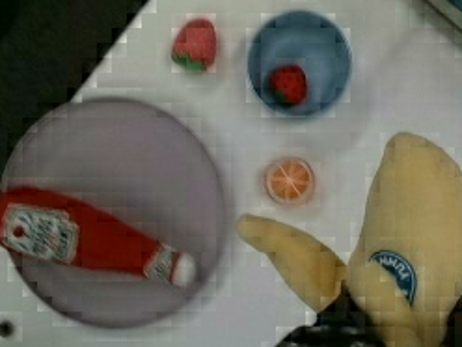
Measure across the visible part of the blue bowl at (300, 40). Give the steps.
Real size ≈ 10.7 cm
Edges: (248, 64), (351, 64)
Size in pixels = 351 − 248 = 103 px
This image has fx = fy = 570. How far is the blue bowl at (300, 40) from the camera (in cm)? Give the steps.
Depth = focal length × real size ÷ size in pixels = 570 × 10.7 ÷ 103 = 59.2 cm
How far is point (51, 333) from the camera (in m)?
0.608
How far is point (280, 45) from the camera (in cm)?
60.6
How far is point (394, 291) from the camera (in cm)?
15.6
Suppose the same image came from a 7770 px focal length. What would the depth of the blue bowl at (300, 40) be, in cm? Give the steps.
Depth = focal length × real size ÷ size in pixels = 7770 × 10.7 ÷ 103 = 807.2 cm
